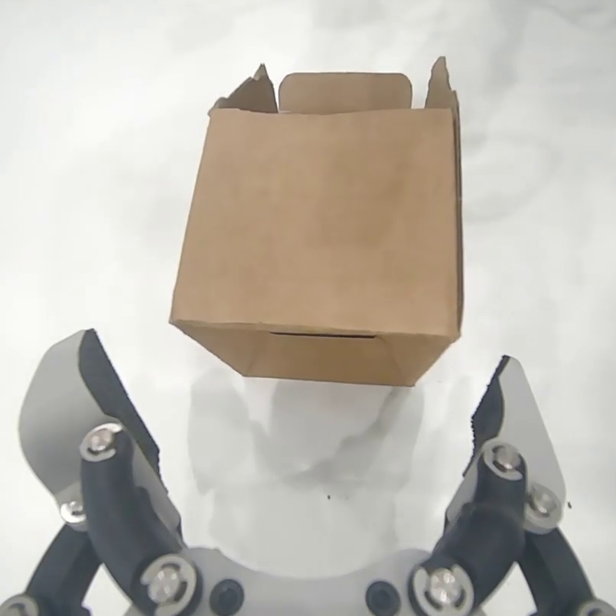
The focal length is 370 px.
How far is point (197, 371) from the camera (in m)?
0.18
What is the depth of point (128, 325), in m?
0.19
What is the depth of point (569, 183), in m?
0.19
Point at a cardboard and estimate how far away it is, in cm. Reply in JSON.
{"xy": [321, 251], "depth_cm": 10.4}
